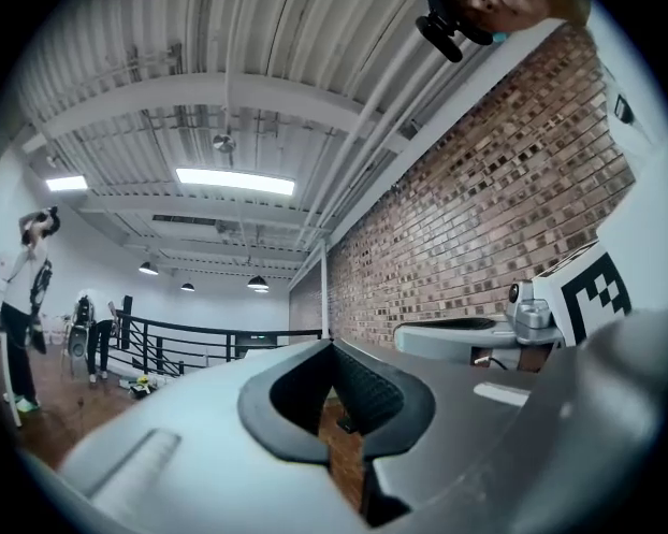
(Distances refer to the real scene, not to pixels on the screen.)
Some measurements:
Input: What's the length of the vector from pixel [383, 214] to pixel [260, 321]? No need to be exact.
Output: 6.1 meters
Input: Which is farther away in this picture, pixel [383, 214] or pixel [308, 166]?
Output: Pixel [308, 166]
Input: Tell which is farther away: pixel [281, 169] or pixel [335, 118].
Output: Pixel [281, 169]
Input: If I'm looking through this camera, how far away is pixel [260, 321]? No need to be exact.
Output: 5.9 meters
Input: If you measured from the camera, would pixel [392, 232] or pixel [205, 293] be closer?
Output: Pixel [392, 232]
Input: How distant is pixel [392, 232] from pixel [205, 293]? No need to be exact.
Output: 6.7 meters
Input: What is the distance between pixel [335, 118] and pixel [308, 166], measured point to point? No need to be exact.
Output: 0.9 meters
